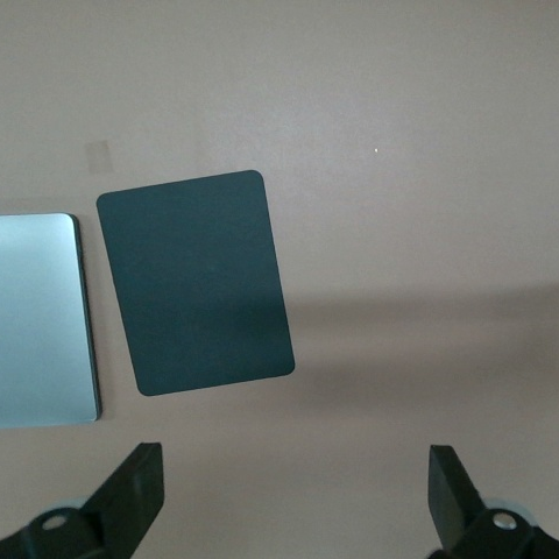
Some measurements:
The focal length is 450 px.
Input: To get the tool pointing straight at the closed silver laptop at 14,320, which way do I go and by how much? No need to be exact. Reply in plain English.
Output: I'd say 29 cm left and 0 cm up.
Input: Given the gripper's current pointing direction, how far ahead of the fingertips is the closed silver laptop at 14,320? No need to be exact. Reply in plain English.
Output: Something like 27 cm.
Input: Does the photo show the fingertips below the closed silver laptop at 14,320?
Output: Yes.
